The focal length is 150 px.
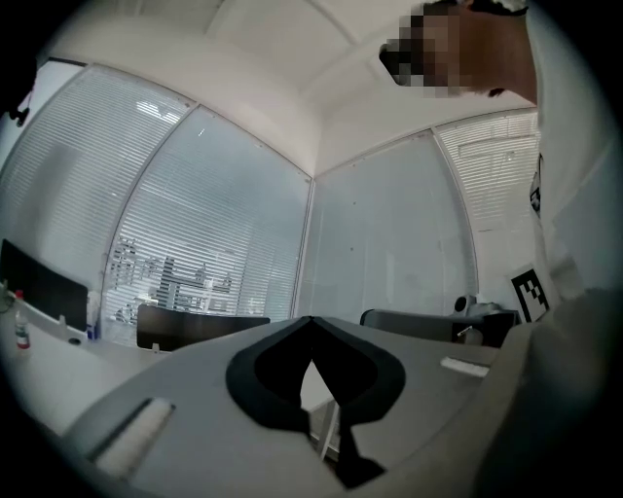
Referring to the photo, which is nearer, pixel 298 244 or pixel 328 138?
pixel 298 244

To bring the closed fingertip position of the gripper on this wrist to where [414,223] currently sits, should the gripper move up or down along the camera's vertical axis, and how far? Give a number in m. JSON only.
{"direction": "up", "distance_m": 0.178}

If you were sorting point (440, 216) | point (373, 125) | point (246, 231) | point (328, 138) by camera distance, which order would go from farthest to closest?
point (328, 138), point (373, 125), point (246, 231), point (440, 216)

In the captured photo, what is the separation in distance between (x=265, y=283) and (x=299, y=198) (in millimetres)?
744

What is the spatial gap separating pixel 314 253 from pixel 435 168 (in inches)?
37.84

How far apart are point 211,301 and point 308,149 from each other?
155.5 cm

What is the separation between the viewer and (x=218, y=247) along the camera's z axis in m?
0.758

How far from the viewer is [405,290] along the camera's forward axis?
619 millimetres

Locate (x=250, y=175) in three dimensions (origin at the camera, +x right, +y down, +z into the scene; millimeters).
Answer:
(-420, -500, 922)

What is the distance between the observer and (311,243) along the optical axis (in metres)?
1.165

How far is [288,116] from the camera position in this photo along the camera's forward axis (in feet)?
3.927

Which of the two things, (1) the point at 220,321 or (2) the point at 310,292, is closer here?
(1) the point at 220,321

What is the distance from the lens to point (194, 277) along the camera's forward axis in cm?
65.0

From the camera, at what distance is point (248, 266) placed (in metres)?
0.875

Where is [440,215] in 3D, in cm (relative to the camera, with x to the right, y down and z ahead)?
(63.4, -15.6, 57.6)

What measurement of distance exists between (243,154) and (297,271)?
0.963 m

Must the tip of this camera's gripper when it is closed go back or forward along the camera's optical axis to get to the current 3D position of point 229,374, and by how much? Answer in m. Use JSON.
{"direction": "back", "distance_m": 0.066}

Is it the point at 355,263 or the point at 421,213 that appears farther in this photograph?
the point at 355,263

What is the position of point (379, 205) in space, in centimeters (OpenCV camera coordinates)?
(41.4, -25.4, 83.1)

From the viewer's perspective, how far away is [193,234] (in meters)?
0.665

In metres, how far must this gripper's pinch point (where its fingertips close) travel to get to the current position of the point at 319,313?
0.909

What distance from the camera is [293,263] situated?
3.679 feet

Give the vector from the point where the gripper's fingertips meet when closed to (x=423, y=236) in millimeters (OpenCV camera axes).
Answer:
(544, -104, 507)

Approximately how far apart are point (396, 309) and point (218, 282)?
945mm

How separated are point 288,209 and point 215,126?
2.685ft

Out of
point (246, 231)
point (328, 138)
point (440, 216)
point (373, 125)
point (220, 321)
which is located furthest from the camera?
point (328, 138)

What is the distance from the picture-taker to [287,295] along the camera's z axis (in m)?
1.057
